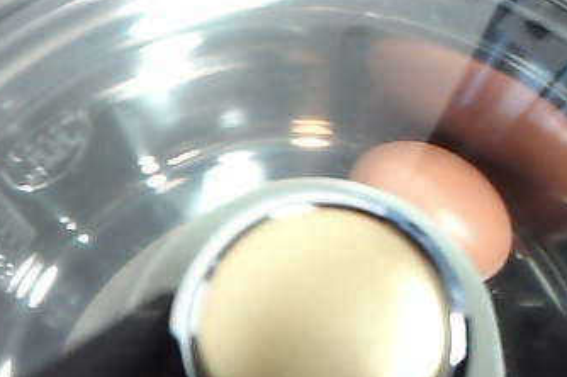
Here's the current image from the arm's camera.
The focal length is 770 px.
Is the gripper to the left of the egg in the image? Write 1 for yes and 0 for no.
1
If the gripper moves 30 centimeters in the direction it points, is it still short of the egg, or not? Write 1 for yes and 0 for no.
0
